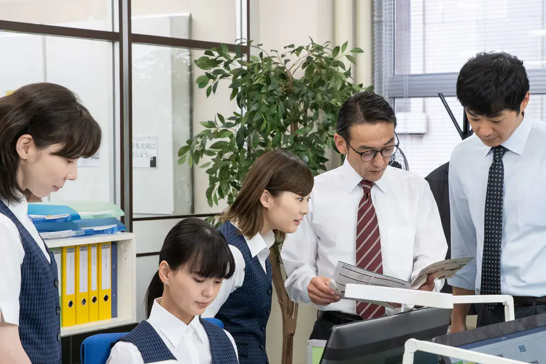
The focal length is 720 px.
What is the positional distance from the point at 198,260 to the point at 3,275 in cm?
59

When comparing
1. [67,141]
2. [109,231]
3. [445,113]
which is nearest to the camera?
[67,141]

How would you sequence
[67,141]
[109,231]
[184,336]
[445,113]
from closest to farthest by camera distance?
[67,141] < [184,336] < [109,231] < [445,113]

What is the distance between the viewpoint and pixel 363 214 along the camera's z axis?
219cm

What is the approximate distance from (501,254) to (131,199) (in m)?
2.11

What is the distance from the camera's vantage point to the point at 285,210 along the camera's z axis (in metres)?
2.07

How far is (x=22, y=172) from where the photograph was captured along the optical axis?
1.33 meters

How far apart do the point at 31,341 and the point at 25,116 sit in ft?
1.41

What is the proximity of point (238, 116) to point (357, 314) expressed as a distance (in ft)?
5.38

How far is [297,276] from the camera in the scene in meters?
2.13

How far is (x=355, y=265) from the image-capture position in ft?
7.02

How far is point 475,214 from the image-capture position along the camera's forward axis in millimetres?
2192

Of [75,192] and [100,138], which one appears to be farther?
[75,192]

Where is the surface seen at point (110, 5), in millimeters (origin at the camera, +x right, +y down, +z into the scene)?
(-816, -889, 3636)

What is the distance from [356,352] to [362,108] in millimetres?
1015

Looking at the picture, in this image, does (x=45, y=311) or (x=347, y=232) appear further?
(x=347, y=232)

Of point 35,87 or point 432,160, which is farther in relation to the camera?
point 432,160

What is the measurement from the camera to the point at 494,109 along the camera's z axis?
6.58ft

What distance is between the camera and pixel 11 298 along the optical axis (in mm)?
1260

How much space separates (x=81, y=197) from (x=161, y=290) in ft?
5.76

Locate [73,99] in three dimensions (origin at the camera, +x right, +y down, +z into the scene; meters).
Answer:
(-0.38, -0.16, 1.37)

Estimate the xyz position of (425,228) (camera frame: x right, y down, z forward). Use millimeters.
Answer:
(476, 144, 2235)

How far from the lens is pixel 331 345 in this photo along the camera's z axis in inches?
48.6
